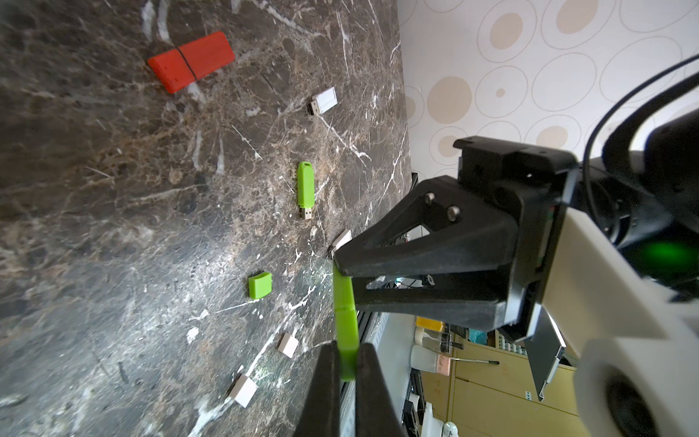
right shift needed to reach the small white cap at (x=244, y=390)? No
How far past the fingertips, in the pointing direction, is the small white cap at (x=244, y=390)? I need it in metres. Approximately 0.053 m.
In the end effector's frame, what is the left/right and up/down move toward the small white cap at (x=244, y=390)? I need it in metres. Left 0.081 m, down 0.112 m.
